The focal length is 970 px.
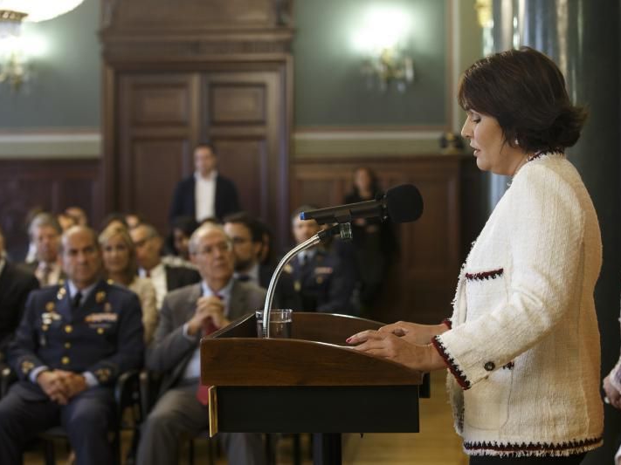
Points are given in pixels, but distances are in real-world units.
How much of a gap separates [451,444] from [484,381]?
3.40m

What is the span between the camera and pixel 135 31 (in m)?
9.44

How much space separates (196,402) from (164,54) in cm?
613

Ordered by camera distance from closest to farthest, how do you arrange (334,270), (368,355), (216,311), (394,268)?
(368,355), (216,311), (334,270), (394,268)

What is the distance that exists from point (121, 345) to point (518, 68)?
9.09ft

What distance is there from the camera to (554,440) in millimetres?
1680

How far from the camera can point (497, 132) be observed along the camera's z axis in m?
1.75

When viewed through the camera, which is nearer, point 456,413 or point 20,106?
point 456,413

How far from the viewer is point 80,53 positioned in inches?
378

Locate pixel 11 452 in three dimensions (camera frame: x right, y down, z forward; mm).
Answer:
(-1190, 877, 3878)

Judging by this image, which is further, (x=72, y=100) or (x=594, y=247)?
(x=72, y=100)

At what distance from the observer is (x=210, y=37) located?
9359 mm

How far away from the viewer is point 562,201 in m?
1.67

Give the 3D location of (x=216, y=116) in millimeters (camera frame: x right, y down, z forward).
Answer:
(-924, -1138, 9523)

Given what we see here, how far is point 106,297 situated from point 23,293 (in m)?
0.95

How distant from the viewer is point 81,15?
9549 mm

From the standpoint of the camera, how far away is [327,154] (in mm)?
9390

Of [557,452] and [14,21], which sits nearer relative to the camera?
[557,452]

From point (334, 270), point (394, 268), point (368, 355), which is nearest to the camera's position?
point (368, 355)

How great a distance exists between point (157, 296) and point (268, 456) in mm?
1743

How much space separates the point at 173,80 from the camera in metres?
9.53

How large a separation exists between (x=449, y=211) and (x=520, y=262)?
7.42m

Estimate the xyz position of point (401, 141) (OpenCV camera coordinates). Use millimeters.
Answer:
(880, -880, 9400)
